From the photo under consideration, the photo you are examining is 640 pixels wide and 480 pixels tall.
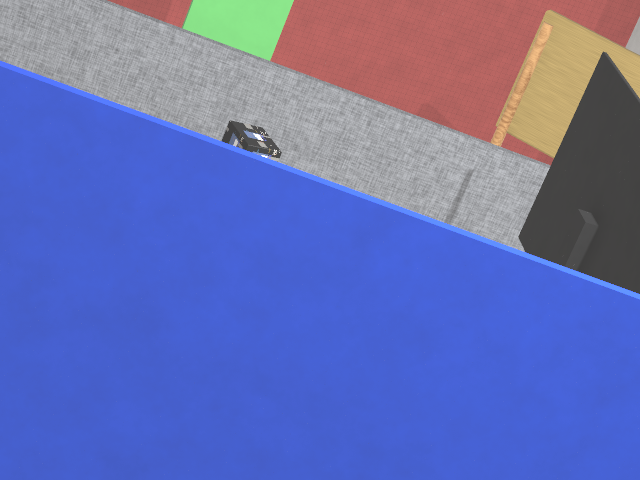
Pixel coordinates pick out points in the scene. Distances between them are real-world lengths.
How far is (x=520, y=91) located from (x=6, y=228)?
8.366ft

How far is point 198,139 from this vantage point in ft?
8.651

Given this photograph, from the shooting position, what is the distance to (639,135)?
10.784 ft

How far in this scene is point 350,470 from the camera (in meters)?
2.816

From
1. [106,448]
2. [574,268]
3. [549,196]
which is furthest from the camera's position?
[549,196]

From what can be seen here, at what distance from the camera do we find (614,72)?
3477mm

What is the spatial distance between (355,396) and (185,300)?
0.880ft

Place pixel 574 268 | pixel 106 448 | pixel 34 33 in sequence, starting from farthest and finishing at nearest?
pixel 34 33 > pixel 574 268 > pixel 106 448

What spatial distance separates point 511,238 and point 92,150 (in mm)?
1629

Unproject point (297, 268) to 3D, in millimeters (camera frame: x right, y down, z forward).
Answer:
(-30, 38, 2704)

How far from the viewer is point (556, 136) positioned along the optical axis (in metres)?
5.027

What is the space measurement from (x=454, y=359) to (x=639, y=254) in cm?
51.8

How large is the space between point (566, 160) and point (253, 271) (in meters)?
1.025

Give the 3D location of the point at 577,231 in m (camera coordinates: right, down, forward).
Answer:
(0.422, -0.014, 3.346)

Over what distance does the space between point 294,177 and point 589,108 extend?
1026mm

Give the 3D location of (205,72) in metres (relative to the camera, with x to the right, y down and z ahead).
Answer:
(-0.224, -0.327, 3.989)

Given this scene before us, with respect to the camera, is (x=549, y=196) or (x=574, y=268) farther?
(x=549, y=196)

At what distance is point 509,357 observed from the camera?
9.028 ft

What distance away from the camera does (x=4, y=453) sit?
280.7 cm

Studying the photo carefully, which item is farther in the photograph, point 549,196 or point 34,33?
point 34,33

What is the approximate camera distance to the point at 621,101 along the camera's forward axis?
11.175ft

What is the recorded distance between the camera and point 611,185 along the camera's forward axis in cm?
333.7

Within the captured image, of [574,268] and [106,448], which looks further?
[574,268]
